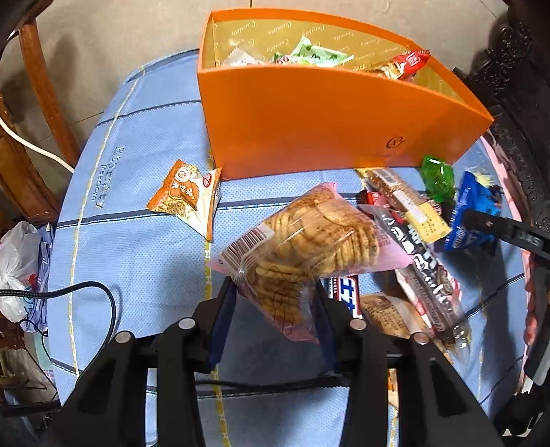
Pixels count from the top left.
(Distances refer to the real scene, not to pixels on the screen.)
**Question:** How far from the point at <250, 379> is the point at <362, 266>? Tell me briefly.
**Answer:** About 4.7 inches.

**Question:** Straight-line distance, the point at <401, 253> to the point at <309, 52>? Tell me briefly.
**Answer:** Somewhere around 9.7 inches.

**Question:** If I'm looking through this camera, how far away is the point at <151, 129>? Tell me briefly.
**Answer:** The point at <151, 129> sits about 8.8 inches away.

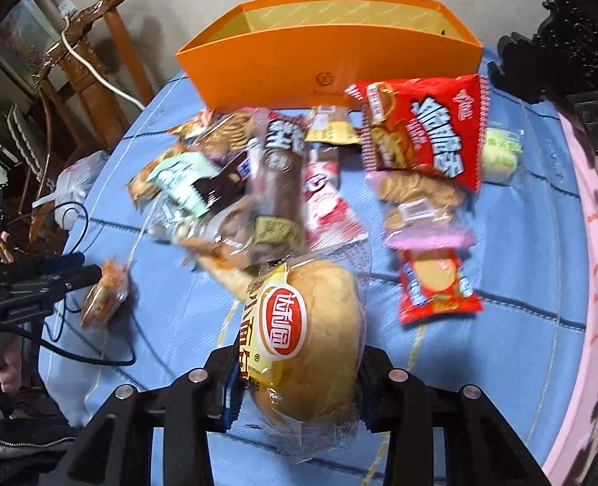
**Question:** How far from the point at <348, 452> is the point at <131, 203>? Tell me briefly.
**Answer:** About 14.7 inches.

**Question:** Straight-line distance, the point at <258, 389> to the point at <165, 292>? Tell me briefly.
**Answer:** Somewhere around 7.7 inches.

**Question:** If I'm looking through this camera, how far away is the point at <279, 357>? Tell me briefly.
**Answer:** The point at <279, 357> sits about 3.1 inches away.

